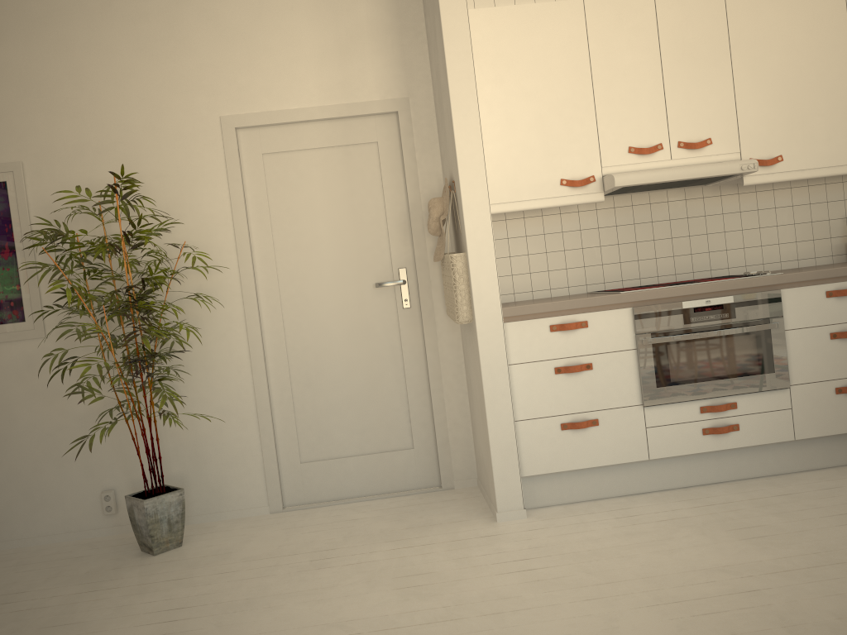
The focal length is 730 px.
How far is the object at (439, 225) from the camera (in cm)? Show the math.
Endpoints: (451, 180), (435, 262)
Physical span ≈ 39.2 cm
Span in pixels = sqrt((451 - 435)^2 + (262 - 180)^2) = 84 px
Depth = focal length * physical span / span in pixels = 730 * 39.2 / 84 = 340.7 cm
